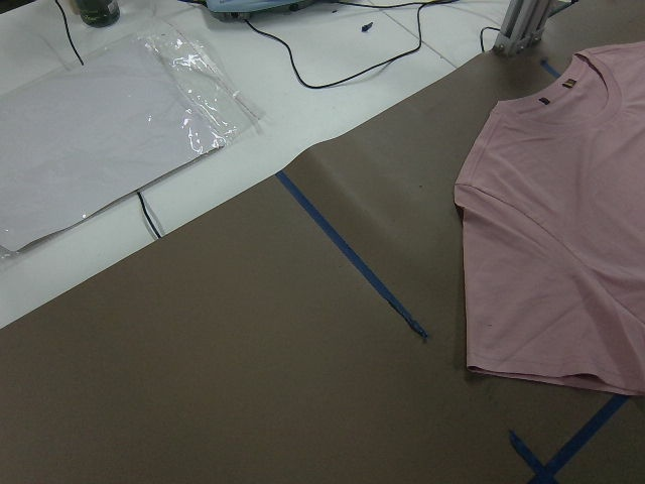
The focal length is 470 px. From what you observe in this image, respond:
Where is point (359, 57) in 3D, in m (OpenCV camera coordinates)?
(0.063, -0.323, 0.812)

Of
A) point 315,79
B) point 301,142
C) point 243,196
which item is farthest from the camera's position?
point 315,79

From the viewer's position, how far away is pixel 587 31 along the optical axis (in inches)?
26.89

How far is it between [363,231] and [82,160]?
1.476ft

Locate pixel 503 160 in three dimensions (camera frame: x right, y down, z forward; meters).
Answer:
(0.215, -0.100, 0.560)

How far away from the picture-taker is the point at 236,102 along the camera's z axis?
758mm

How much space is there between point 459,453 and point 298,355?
0.537ft

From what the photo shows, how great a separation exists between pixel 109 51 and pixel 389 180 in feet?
1.902

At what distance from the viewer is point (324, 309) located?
468 millimetres

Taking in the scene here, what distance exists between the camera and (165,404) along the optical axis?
42.3 centimetres

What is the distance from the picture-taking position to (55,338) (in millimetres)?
454

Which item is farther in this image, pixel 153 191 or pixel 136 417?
pixel 153 191

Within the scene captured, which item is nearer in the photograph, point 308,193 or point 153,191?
point 308,193

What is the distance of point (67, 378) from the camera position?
0.435 meters

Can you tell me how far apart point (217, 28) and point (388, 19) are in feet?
1.029

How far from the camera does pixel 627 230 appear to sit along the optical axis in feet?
1.679

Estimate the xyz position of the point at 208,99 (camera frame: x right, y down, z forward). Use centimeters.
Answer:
(-18.6, -23.6, 76.0)

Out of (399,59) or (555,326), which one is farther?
(399,59)

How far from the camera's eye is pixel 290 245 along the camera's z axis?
1.657 feet

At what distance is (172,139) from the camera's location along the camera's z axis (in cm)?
71.4

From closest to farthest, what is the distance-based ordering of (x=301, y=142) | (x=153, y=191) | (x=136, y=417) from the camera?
1. (x=136, y=417)
2. (x=153, y=191)
3. (x=301, y=142)

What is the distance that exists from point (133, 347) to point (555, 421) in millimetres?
394

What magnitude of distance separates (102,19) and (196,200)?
17.75 inches
